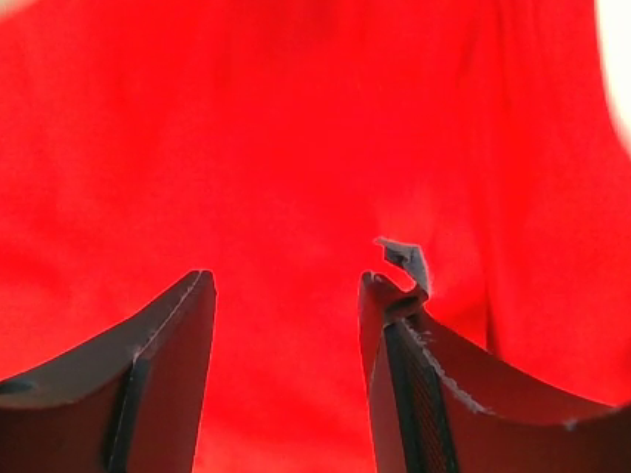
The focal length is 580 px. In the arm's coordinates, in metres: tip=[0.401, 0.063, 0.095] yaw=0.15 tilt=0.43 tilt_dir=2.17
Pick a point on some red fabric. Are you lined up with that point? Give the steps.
Red fabric: at (303, 62)
Going straight down, the gripper lands at: (327, 174)
Error right in the picture: about -0.010 m
Error up in the picture: about 0.041 m
Picture right, in the arm's axes = (cos(yaw), sin(yaw)) = (cos(0.15), sin(0.15)) = (0.989, 0.149)
Picture up, in the arm's axes = (-sin(yaw), cos(yaw)) = (-0.149, 0.989)
Move = error right * picture right + error up * picture up = -0.010 * (0.989, 0.149) + 0.041 * (-0.149, 0.989) = (-0.016, 0.039) m
Target = tip + move = (0.401, 0.063) + (-0.016, 0.039) = (0.385, 0.102) m
Distance to move = sqrt((-0.016)^2 + 0.039^2) = 0.042 m
Lined up (within 0.02 m)? 0.042 >= 0.02, so no
